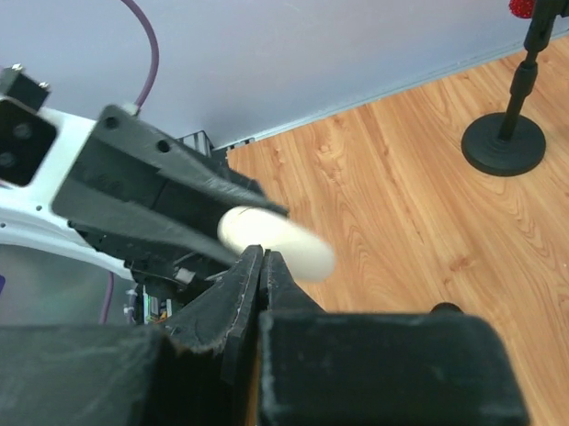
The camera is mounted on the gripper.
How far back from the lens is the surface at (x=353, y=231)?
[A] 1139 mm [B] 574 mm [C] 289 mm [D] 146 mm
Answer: B
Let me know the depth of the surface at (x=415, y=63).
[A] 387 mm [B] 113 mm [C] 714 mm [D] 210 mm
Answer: C
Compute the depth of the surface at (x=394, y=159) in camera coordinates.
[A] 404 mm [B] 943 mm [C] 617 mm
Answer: C
